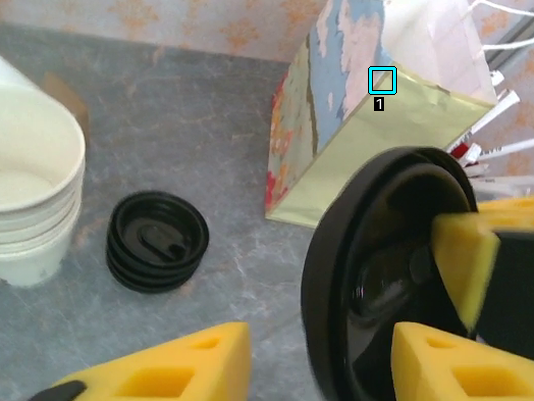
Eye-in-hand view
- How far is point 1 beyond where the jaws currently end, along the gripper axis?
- 240 millimeters.
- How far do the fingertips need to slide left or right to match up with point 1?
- 45 millimeters to the right.
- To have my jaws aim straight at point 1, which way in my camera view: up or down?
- Up.
